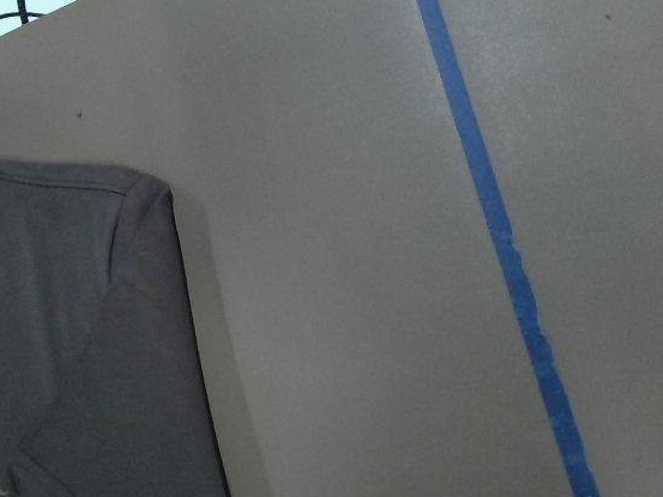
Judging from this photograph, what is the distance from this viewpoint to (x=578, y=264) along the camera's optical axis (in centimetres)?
25.0

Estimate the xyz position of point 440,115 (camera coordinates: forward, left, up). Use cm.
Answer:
(27.7, -5.5, 6.7)

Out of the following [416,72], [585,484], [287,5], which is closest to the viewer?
[585,484]

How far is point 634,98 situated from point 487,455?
17.5 centimetres

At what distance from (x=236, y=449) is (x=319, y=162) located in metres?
0.152

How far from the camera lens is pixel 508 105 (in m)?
0.268

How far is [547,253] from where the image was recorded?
0.835 ft

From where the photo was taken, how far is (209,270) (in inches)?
11.74

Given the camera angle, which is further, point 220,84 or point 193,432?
point 220,84

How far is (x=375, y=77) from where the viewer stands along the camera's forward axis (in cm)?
28.9

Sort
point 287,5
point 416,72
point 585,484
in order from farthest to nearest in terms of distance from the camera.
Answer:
1. point 287,5
2. point 416,72
3. point 585,484

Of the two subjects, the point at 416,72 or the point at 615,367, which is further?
the point at 416,72

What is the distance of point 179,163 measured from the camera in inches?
12.33

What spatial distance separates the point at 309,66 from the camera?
0.984ft

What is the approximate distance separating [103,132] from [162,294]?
0.110m

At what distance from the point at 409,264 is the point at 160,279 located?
135 mm

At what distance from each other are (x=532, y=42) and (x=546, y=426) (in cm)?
18.0

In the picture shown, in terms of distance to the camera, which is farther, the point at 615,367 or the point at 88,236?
the point at 88,236

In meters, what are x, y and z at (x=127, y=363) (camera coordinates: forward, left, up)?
(0.300, 0.110, -0.062)

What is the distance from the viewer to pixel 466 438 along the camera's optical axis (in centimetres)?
25.2

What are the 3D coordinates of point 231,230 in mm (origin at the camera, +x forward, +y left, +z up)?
(298, 54, 10)

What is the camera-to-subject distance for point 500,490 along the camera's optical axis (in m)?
0.245

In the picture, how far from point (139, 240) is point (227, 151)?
0.069 m
